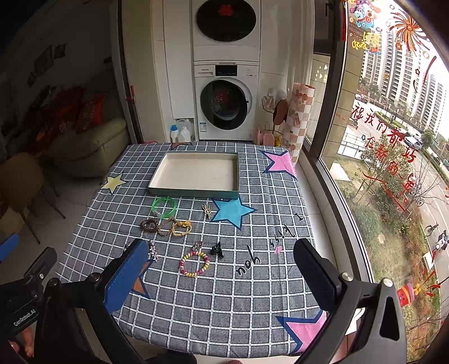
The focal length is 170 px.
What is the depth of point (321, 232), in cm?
107.2
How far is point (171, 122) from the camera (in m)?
1.628
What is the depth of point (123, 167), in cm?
66.7
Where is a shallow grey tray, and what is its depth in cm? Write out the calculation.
Position in the image: (203, 175)
Opposite edges: (155, 172), (238, 176)
Apparent span = sqrt((238 - 155)^2 + (176 - 172)^2) = 83 px
True span: about 30.5 cm
Depth = focal length * true span / apparent span = 170 * 30.5 / 83 = 62.5 cm
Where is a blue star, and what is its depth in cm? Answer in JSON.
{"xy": [231, 210], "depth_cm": 50.5}
